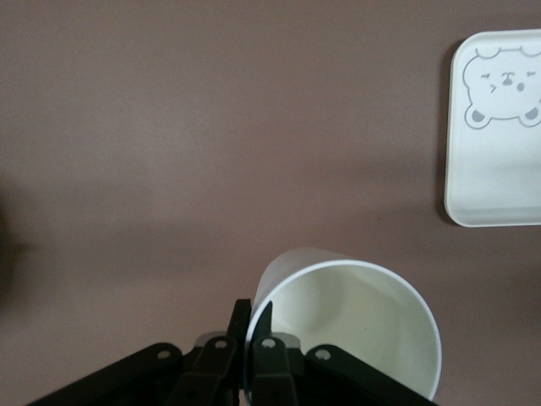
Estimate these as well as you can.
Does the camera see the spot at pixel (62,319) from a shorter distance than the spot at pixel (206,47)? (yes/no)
no
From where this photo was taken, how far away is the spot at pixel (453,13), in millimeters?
367
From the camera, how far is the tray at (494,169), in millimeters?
391
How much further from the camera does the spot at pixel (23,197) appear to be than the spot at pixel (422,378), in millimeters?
275
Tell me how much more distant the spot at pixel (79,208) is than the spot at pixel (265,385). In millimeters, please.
325
